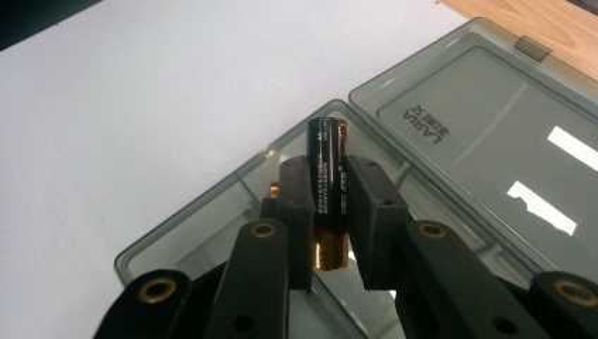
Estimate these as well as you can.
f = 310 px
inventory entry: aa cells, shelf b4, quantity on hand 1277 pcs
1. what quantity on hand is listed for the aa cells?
the entry lists 1277 pcs on hand.
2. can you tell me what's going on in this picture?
a black gripper is holding a black and gold battery over an open see-through grey box with compartments, on a white surface.
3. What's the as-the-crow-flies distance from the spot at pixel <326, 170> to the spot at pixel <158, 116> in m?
0.156 m
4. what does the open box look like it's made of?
see-through plastic
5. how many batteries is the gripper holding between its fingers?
just one
